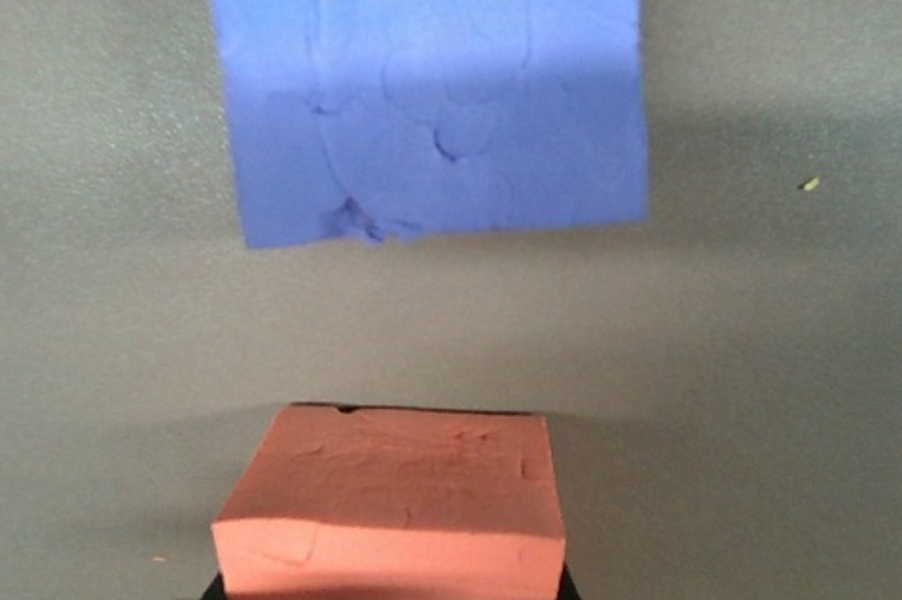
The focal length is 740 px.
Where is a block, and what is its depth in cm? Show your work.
Position in the image: (427, 16)
Edges: (220, 52), (637, 35)
Size in pixels = √((637 - 220)² + (52 - 35)²) = 417 px
Real size ≈ 5.8 cm
Distance = focal length × real size / size in pixels = 740 × 5.8 / 417 = 10.3 cm
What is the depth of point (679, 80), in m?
0.159
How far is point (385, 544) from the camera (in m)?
0.127
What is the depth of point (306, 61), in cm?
10.3
